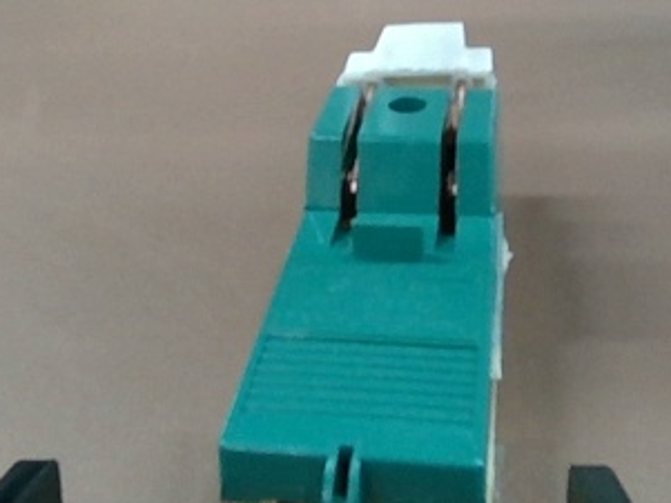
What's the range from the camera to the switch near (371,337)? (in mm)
159
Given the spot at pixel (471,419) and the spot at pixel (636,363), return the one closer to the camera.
spot at pixel (471,419)
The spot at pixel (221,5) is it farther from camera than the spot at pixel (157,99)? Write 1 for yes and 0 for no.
1
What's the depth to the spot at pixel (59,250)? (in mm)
248
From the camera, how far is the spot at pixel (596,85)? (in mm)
313
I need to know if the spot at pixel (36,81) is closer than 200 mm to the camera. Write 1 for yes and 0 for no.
0
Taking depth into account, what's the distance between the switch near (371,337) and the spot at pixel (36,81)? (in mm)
250
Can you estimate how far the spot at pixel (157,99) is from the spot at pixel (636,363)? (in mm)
212
